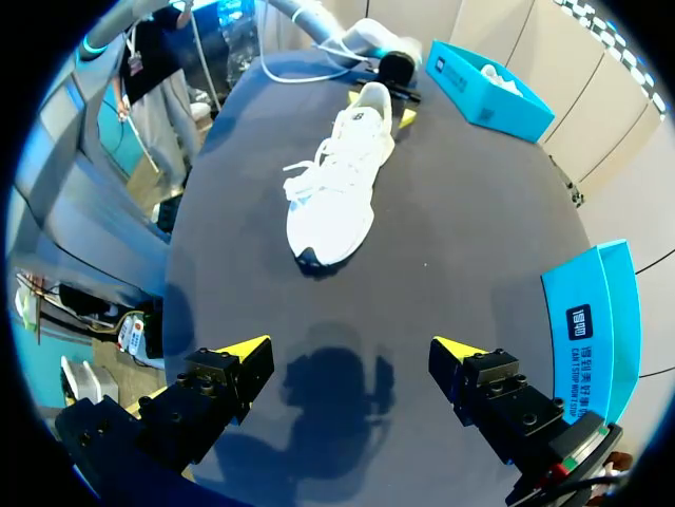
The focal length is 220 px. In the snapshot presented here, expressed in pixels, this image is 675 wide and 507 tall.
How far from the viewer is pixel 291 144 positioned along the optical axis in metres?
0.361

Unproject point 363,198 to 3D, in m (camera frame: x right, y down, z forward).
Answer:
(0.012, -0.071, 0.249)

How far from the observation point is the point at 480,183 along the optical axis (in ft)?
1.180

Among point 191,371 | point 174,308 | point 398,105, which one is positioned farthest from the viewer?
point 398,105

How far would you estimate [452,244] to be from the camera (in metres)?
0.308

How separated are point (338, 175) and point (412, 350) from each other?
0.227 m

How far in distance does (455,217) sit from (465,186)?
0.267 ft

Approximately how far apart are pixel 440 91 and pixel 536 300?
0.621 metres

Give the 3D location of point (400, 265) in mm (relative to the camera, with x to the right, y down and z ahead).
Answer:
(64, 8, 292)

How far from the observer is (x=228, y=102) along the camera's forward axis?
425mm

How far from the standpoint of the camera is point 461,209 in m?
0.333

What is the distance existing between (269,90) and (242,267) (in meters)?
0.506

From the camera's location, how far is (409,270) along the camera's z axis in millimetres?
290

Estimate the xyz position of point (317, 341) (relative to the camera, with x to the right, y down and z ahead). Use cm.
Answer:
(-4.2, 9.8, 25.3)

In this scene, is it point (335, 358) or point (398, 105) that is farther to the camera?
point (398, 105)

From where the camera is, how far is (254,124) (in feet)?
1.258

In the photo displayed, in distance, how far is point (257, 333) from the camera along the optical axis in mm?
250

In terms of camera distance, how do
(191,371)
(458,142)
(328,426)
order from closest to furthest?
(191,371) < (328,426) < (458,142)

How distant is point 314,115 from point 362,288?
0.374m

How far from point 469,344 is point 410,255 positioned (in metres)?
0.153

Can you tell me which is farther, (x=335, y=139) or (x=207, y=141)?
(x=207, y=141)

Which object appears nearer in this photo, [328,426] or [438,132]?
[328,426]

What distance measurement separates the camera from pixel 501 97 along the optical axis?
1.110 feet
